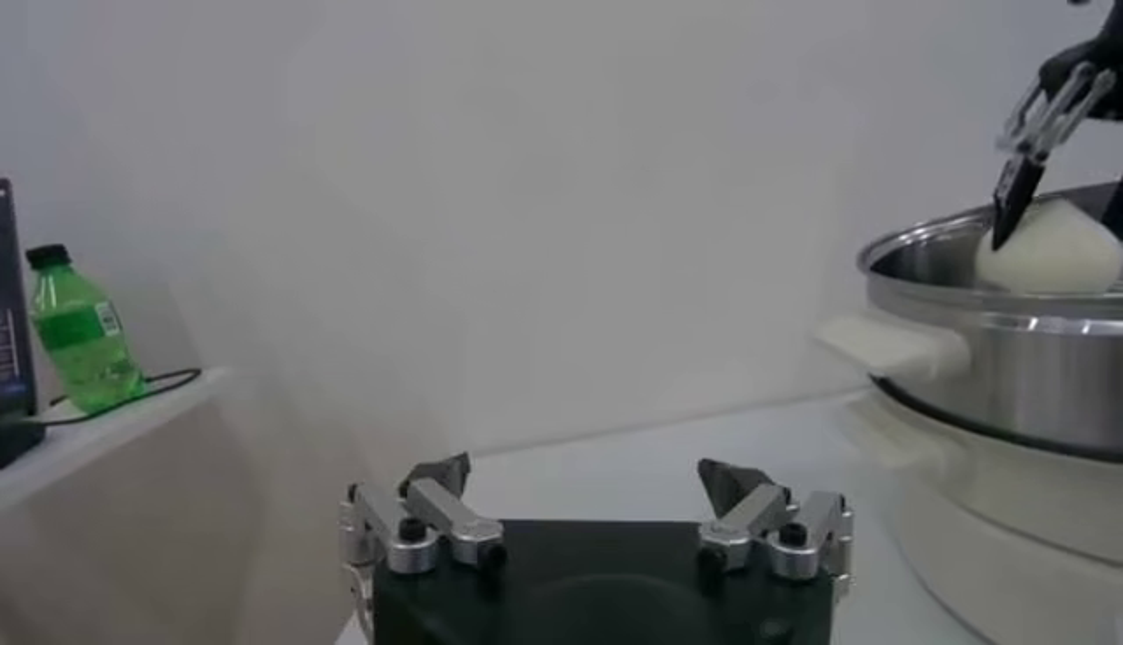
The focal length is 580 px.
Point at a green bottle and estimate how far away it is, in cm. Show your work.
Position in the image: (79, 335)
Edges: (43, 246), (113, 407)
Size in pixels = √((113 − 43)² + (407 − 246)²) = 176 px
Real size ≈ 17.3 cm
Depth = focal length × real size ÷ size in pixels = 580 × 17.3 ÷ 176 = 57.0 cm
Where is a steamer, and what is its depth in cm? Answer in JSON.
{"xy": [1018, 358], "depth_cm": 26.2}
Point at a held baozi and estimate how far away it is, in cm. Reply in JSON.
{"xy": [1057, 258], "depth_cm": 36.3}
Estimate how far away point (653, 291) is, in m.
0.671
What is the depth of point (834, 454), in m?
0.566
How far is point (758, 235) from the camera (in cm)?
64.0
